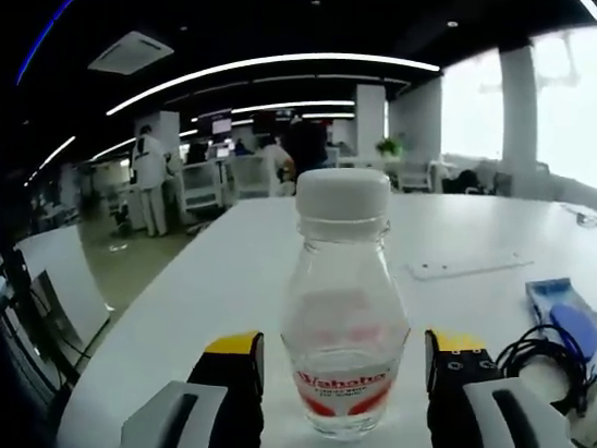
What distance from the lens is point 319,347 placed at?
7.6 centimetres

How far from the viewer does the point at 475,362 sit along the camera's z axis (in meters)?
0.054

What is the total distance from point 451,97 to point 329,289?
14.960 ft

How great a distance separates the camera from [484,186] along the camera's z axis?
1.951m

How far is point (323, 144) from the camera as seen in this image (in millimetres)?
2445

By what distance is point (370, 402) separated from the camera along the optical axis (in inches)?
3.24

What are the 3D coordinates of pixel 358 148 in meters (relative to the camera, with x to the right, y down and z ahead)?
(1.404, -1.825, 5.229)

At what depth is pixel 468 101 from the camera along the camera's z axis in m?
2.567

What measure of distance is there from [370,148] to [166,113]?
4.954m

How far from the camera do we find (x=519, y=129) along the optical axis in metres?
1.633

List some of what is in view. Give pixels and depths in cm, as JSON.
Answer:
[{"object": "white table", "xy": [239, 283], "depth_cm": 33.8}]

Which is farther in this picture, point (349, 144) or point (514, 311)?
point (349, 144)

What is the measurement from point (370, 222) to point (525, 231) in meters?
0.685

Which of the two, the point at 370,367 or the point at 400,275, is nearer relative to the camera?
the point at 370,367

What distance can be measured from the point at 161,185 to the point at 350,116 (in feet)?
15.115

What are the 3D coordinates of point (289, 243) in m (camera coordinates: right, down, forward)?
(-0.019, 0.039, 0.469)

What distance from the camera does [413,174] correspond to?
288.7 centimetres

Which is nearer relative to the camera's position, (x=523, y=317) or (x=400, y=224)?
(x=523, y=317)
